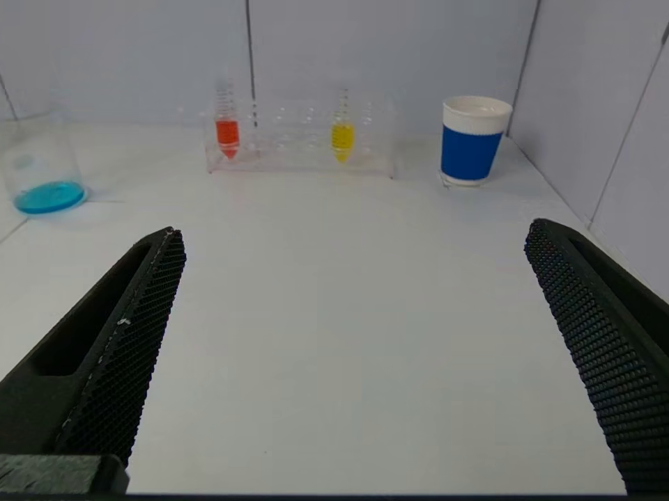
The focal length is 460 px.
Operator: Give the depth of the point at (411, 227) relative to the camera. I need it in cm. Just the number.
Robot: 47.6
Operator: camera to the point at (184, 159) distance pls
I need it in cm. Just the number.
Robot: 60.7
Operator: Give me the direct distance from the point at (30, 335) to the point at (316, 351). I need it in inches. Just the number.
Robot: 8.5
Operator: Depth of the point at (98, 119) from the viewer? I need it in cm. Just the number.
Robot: 72.5
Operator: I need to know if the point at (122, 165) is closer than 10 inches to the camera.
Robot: No.
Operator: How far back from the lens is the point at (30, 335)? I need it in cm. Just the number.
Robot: 33.0
